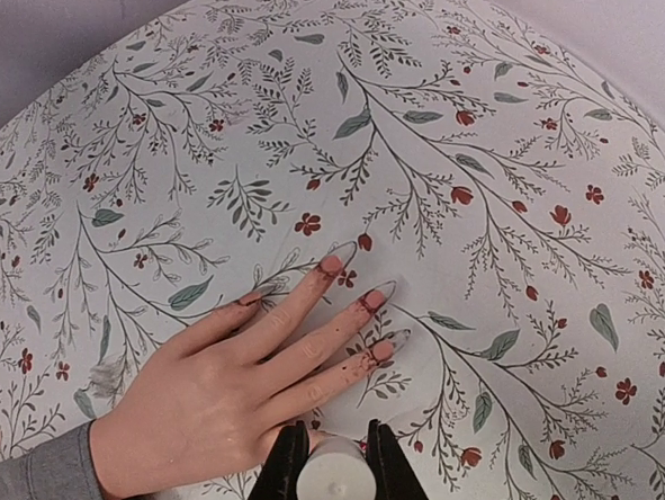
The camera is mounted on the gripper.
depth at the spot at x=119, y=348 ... 22.5 centimetres
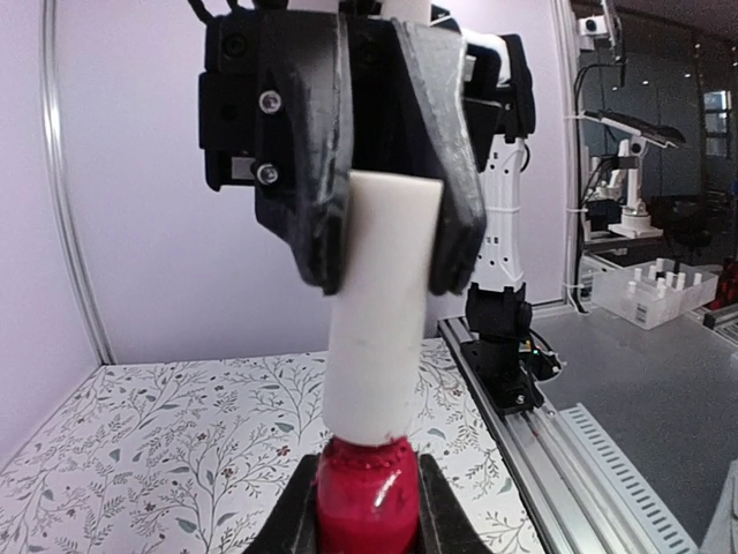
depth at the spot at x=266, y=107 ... 9.9 centimetres
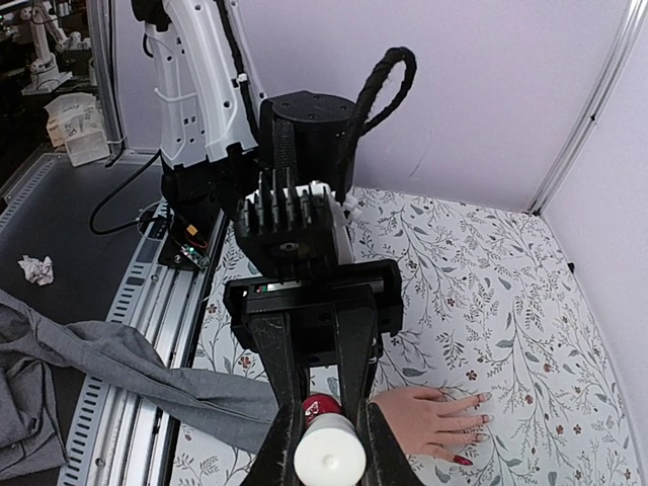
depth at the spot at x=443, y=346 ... 46.4 centimetres
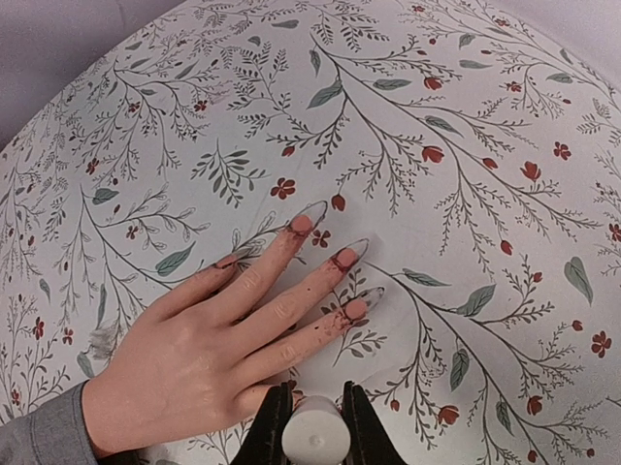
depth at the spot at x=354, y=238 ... 19.9 centimetres
